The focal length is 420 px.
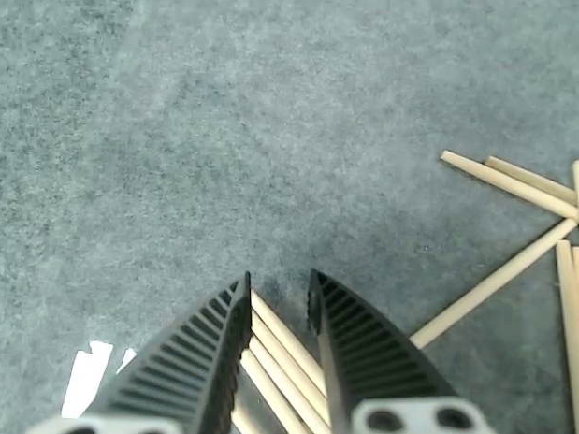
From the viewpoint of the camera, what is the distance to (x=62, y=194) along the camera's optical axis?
0.554 feet

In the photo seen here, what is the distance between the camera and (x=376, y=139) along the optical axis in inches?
6.63

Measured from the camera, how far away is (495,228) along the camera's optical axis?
0.17 m

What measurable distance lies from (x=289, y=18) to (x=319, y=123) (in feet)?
0.15

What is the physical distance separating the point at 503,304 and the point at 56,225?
17.7cm

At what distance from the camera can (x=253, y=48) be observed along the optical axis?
171mm

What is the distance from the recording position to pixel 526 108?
0.17 metres

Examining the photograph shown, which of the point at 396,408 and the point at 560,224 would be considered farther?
the point at 560,224

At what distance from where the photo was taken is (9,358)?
0.17m

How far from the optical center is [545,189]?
0.542 feet

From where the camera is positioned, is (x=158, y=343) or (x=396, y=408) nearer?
(x=396, y=408)

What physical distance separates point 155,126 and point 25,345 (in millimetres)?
100

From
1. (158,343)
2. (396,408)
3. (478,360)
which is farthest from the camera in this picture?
(478,360)

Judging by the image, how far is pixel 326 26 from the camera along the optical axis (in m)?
0.17

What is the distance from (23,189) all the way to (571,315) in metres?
0.22

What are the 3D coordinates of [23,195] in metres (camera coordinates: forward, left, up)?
(0.169, 0.107, 0.008)

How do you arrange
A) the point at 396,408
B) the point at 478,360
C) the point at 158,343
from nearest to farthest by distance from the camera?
1. the point at 396,408
2. the point at 158,343
3. the point at 478,360

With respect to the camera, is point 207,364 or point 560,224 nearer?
point 207,364

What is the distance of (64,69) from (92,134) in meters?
0.03

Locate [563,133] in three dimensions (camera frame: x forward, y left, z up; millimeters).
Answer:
(169, -108, 33)

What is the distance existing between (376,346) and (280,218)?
8.0cm

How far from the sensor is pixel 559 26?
17.2 cm

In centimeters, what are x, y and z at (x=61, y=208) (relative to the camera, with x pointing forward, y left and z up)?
(16.9, 9.1, 0.4)
